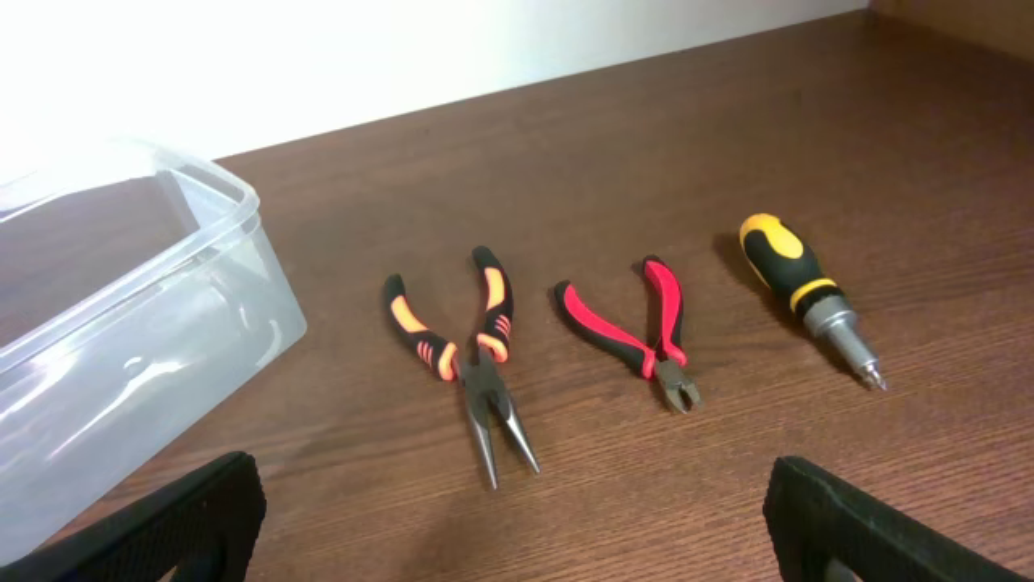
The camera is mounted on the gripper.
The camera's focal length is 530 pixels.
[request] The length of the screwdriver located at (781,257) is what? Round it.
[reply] Approx. 4 inches.
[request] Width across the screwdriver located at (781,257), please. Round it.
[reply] Approx. 1 inch.
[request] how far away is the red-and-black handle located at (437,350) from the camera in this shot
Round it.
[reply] Approx. 11 inches.
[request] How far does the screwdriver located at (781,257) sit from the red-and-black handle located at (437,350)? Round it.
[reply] Approx. 8 inches.
